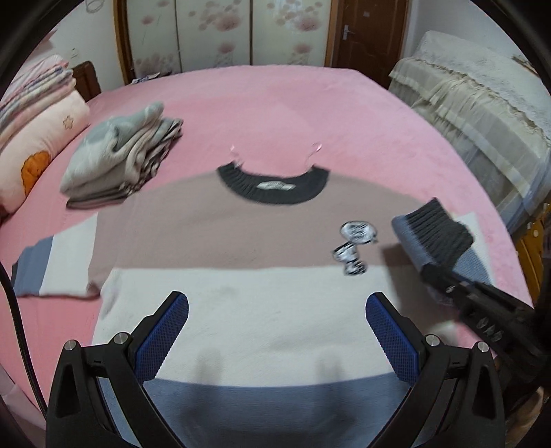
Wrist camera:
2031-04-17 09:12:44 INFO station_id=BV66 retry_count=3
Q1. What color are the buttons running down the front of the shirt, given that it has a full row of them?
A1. The shirt has no row of buttons down its front; it has a plain front with a round dark collar.

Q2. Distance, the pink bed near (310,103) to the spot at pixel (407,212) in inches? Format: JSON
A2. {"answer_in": 18.7}

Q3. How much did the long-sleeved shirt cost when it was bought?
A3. The photo can't show what the shirt cost, so I can't tell.

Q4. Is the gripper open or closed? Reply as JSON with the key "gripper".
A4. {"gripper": "open"}

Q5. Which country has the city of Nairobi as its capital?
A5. Kenya

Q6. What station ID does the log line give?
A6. BV66

